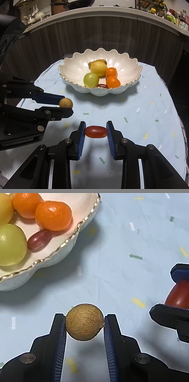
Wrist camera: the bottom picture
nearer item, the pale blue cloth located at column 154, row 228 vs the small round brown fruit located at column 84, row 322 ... The small round brown fruit
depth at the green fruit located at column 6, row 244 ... 198 mm
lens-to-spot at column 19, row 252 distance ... 211 mm
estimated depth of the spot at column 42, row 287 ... 225 mm
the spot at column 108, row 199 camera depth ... 288 mm
